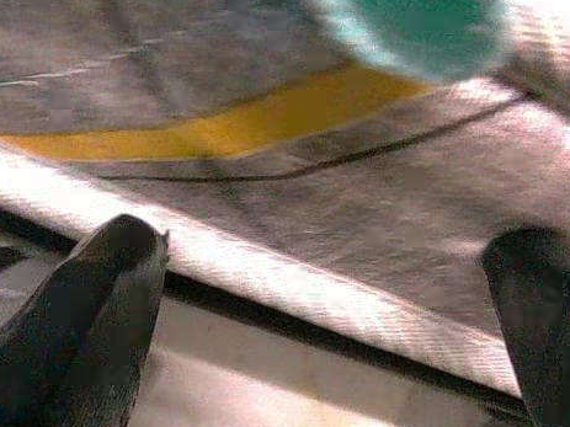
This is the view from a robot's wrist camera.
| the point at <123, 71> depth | 3.2 inches |
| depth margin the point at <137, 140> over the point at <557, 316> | 0.8 inches |
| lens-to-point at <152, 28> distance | 2.9 inches |
